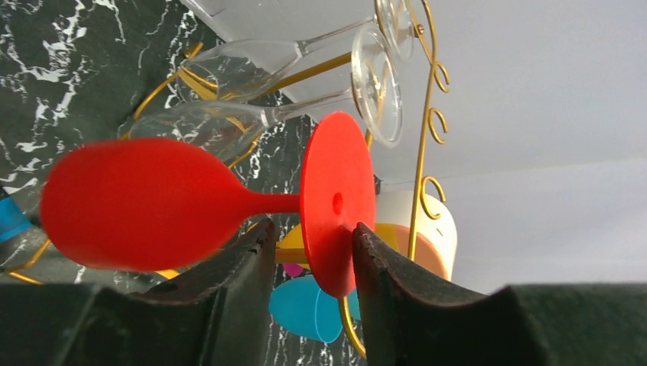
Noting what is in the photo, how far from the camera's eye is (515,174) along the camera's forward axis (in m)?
0.890

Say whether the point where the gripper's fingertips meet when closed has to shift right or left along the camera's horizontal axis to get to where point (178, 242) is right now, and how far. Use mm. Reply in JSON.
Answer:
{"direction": "left", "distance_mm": 52}

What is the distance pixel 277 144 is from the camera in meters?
0.641

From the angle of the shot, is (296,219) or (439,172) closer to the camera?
(296,219)

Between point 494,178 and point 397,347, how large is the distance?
3.216 ft

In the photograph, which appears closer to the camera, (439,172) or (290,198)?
(290,198)

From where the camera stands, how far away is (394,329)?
6.4 cm

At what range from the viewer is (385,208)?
707 mm

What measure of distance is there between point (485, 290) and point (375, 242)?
86.7cm

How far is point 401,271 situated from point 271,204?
0.193 ft

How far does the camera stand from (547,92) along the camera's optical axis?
61.3 centimetres

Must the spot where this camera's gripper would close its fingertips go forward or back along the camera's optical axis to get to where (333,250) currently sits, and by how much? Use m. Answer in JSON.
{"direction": "back", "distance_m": 0.024}

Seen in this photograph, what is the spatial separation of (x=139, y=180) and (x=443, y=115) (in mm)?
699

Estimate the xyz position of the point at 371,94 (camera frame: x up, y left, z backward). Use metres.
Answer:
(0.050, -0.030, -0.182)

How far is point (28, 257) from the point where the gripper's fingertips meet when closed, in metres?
0.320

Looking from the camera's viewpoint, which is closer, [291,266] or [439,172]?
[291,266]

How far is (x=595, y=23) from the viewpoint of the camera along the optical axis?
18.54 inches

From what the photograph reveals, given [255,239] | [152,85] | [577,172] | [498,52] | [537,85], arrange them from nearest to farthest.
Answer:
[255,239]
[152,85]
[498,52]
[537,85]
[577,172]

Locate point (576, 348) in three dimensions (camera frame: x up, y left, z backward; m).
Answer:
(-0.015, -0.024, -0.030)

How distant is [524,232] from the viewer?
0.832 meters

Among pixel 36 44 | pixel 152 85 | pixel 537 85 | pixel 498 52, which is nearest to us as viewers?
pixel 36 44

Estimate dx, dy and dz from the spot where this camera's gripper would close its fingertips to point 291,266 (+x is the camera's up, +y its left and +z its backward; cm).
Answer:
(-13.6, 4.8, -48.3)

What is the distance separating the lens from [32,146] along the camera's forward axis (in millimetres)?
320

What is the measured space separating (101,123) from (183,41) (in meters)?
0.183

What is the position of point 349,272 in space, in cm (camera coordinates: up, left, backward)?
(-3.6, -1.3, -13.8)

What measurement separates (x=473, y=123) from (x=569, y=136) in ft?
0.708

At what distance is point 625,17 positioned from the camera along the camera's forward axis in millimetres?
459
